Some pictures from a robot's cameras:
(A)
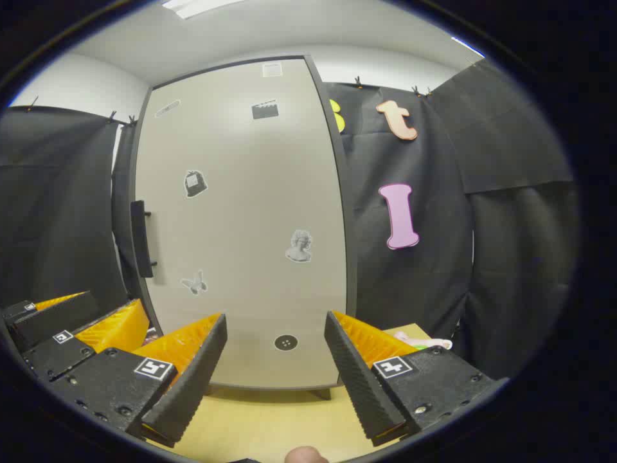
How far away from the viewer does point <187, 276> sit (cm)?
About 30.4 cm.

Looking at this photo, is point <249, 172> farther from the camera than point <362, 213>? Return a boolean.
False

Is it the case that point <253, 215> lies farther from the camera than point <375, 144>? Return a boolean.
False

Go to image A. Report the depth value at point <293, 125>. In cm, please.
About 30.7 cm.

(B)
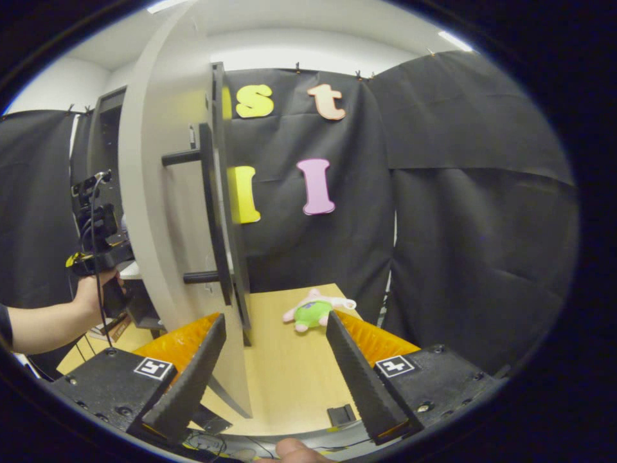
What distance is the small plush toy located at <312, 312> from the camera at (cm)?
About 60.7 cm.

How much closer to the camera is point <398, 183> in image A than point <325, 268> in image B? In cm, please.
18.1 cm.

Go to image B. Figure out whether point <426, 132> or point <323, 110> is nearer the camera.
Point <426, 132>.

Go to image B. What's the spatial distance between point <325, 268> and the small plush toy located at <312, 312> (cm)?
About 48.9 cm.

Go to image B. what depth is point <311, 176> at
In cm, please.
About 96.6 cm.

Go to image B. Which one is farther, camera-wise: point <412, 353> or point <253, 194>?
Point <253, 194>.

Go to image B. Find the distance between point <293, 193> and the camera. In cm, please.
About 96.5 cm.

